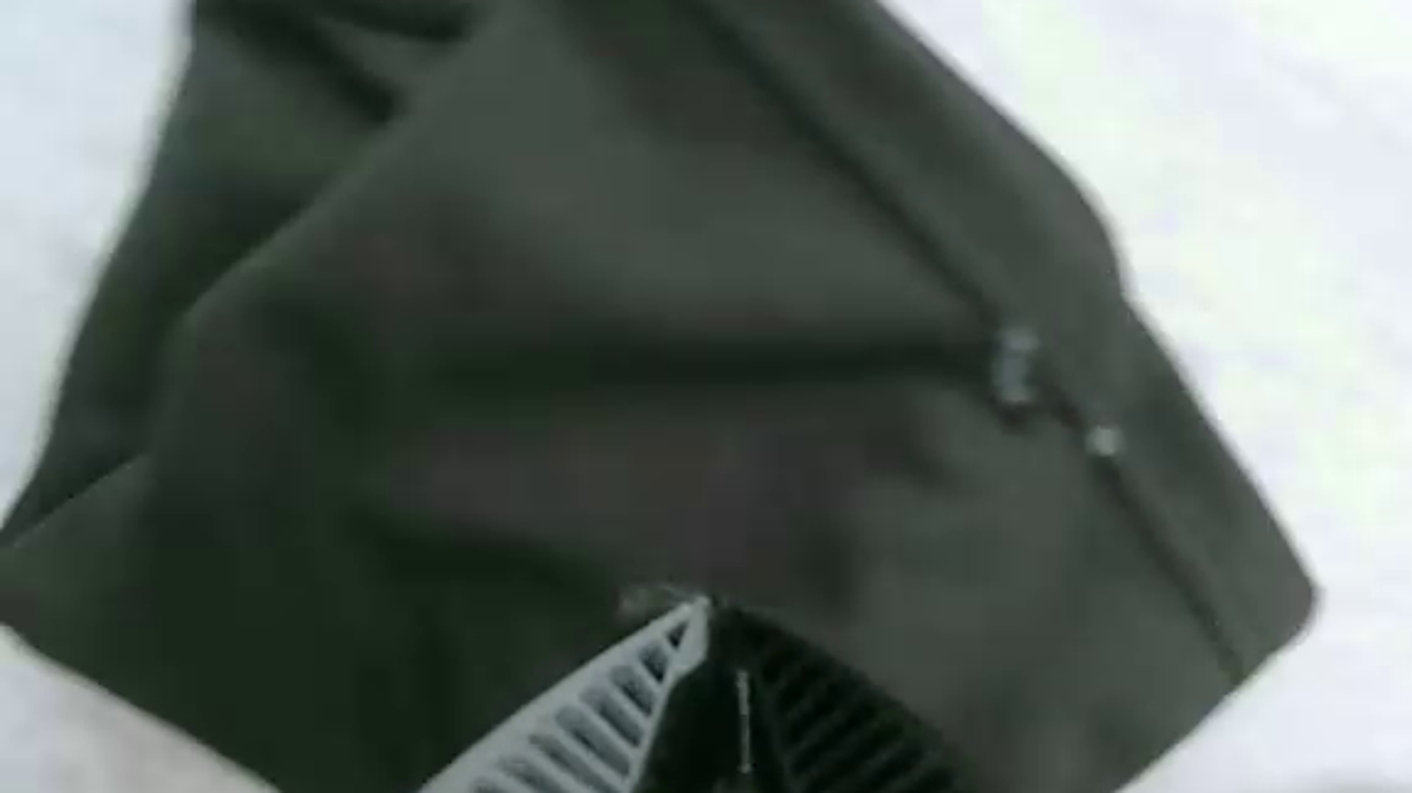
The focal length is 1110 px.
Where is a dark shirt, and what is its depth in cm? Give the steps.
Position in the image: (612, 286)
Opposite edges: (79, 336), (1150, 336)
Size in pixels = 1150 − 79 = 1071 px
Real size ≈ 17.8 cm
Distance = focal length × real size / size in pixels = 1110 × 17.8 / 1071 = 18.4 cm
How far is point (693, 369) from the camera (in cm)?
17.5
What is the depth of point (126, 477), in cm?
18.6
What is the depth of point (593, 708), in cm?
10.9
